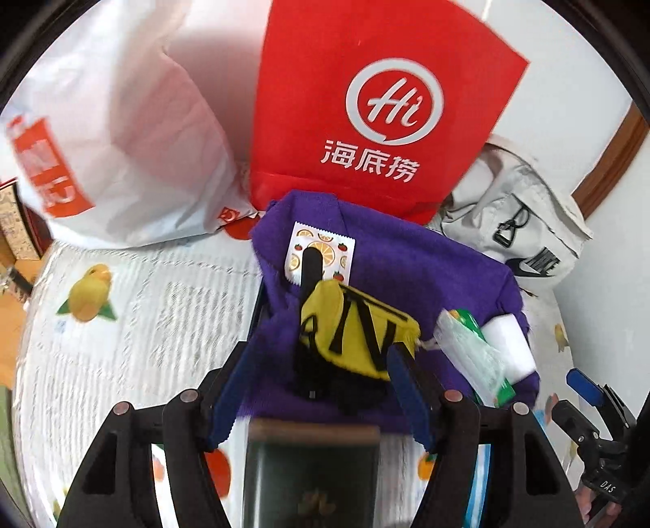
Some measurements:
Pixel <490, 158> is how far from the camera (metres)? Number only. 0.23
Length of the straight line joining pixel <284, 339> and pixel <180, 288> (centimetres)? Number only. 11
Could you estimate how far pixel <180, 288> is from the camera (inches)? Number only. 8
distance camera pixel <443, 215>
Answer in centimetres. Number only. 33
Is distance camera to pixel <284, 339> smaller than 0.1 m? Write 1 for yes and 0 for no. 0
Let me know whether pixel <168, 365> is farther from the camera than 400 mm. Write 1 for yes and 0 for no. 0
